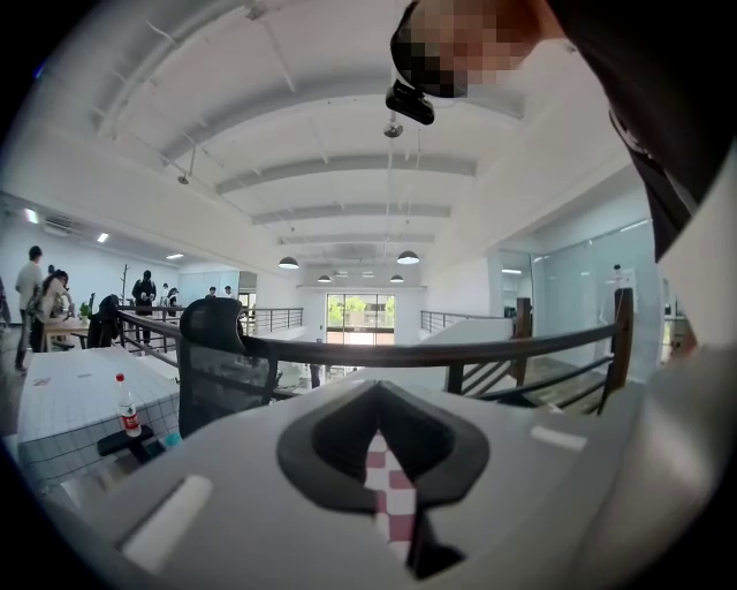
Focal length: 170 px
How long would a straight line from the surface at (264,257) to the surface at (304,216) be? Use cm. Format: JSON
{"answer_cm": 194}
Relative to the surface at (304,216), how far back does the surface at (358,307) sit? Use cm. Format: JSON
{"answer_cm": 161}
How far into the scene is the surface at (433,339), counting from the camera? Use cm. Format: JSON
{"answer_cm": 201}
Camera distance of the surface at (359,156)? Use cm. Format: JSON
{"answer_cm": 256}
